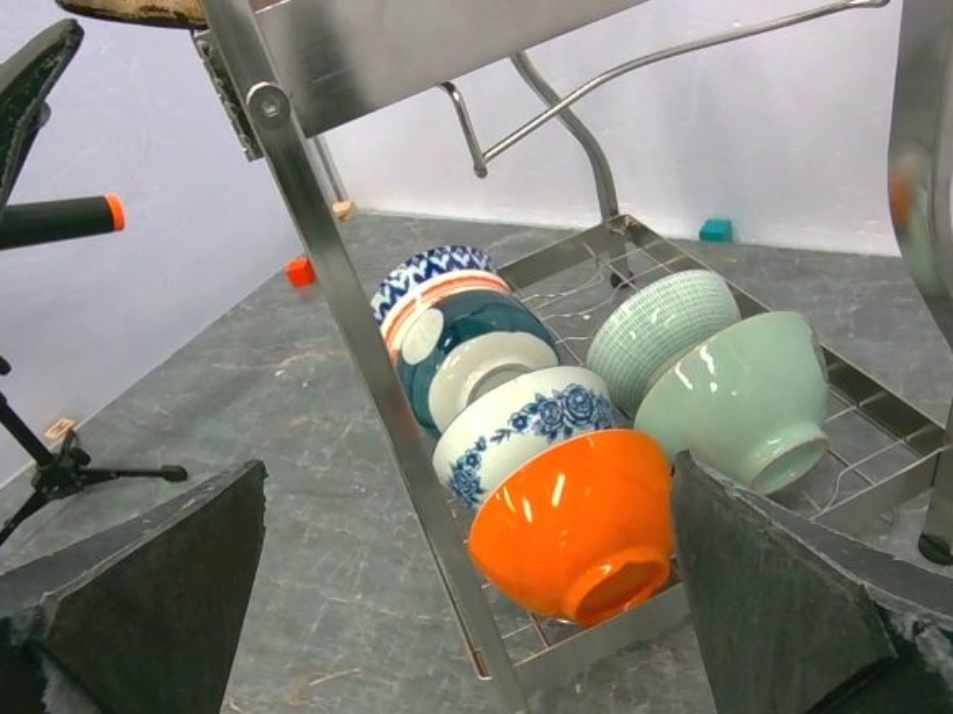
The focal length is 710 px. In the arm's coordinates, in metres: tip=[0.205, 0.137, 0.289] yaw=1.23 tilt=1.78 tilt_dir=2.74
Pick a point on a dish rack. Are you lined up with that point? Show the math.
Dish rack: at (315, 61)
Spot straight below the gripper: below the picture
Gap right in the picture ≈ -0.016 m
Gap up in the picture ≈ 0.065 m
Picture right, in the arm's axes = (cos(yaw), sin(yaw)) = (cos(1.23), sin(1.23)) = (0.334, 0.942)
Picture up, in the arm's axes = (-sin(yaw), cos(yaw)) = (-0.942, 0.334)
Move = gap right · picture right + gap up · picture up = -0.016 · (0.334, 0.942) + 0.065 · (-0.942, 0.334) = (-0.067, 0.007) m
Target = tip + move = (0.205, 0.137) + (-0.067, 0.007) = (0.138, 0.144) m
Distance to move = √((-0.067)² + 0.007²) = 0.067 m
Lined up (within 0.02 m)? 0.067 ≥ 0.02, so no
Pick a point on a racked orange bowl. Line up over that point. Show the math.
Racked orange bowl: at (570, 547)
Spot straight below the gripper: below the picture
Gap right in the picture ≈ 0.005 m
Gap up in the picture ≈ 0.109 m
Picture right, in the arm's axes = (cos(yaw), sin(yaw)) = (cos(1.23), sin(1.23)) = (0.334, 0.942)
Picture up, in the arm's axes = (-sin(yaw), cos(yaw)) = (-0.942, 0.334)
Move = gap right · picture right + gap up · picture up = 0.005 · (0.334, 0.942) + 0.109 · (-0.942, 0.334) = (-0.101, 0.041) m
Target = tip + move = (0.205, 0.137) + (-0.101, 0.041) = (0.104, 0.178) m
Distance to move = √((-0.101)² + 0.041²) = 0.109 m
Lined up already (within 0.02 m)? 0.109 ≥ 0.02, so no
